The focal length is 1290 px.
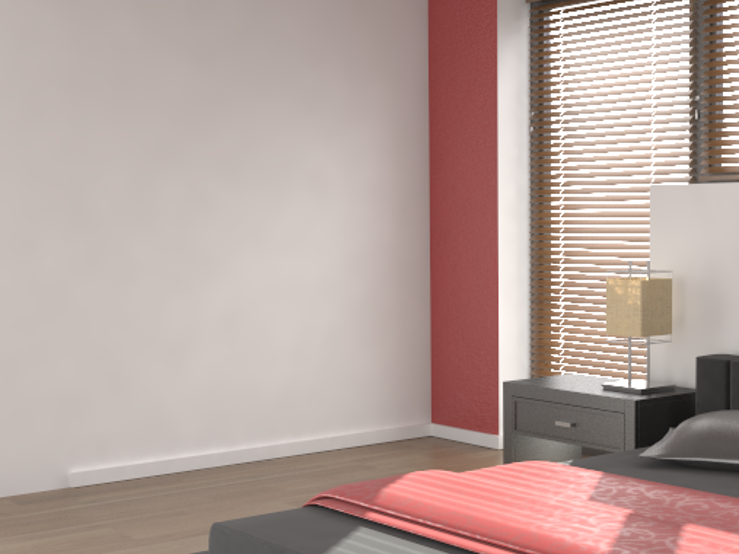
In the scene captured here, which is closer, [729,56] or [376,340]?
[729,56]

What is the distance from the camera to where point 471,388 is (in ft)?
20.2

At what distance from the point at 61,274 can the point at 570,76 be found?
2419 millimetres

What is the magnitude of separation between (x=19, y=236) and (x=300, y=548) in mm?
2537

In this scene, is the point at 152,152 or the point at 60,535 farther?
the point at 152,152

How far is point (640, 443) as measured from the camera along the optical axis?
4.62 m

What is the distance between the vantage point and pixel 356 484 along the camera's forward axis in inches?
139

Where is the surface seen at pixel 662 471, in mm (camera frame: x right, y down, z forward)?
(888, 589, 3879)

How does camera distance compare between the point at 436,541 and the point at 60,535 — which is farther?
the point at 60,535

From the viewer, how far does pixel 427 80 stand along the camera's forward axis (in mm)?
6313

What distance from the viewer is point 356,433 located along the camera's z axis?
20.0 ft

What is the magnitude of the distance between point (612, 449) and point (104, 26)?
264 cm

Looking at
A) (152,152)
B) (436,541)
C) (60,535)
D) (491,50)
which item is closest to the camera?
(436,541)

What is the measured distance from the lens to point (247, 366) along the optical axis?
18.9 ft

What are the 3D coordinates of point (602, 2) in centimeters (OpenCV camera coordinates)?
(102, -120, 564)

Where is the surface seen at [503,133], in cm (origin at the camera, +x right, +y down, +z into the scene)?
(62, -66, 595)

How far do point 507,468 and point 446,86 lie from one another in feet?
9.22

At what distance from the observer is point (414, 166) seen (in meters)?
6.28

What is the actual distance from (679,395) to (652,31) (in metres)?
1.60

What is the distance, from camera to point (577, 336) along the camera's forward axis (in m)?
5.83

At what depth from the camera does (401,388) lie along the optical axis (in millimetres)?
6280

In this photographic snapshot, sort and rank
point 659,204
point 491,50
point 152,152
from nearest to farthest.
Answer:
point 659,204, point 152,152, point 491,50

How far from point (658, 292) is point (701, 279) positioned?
0.21m
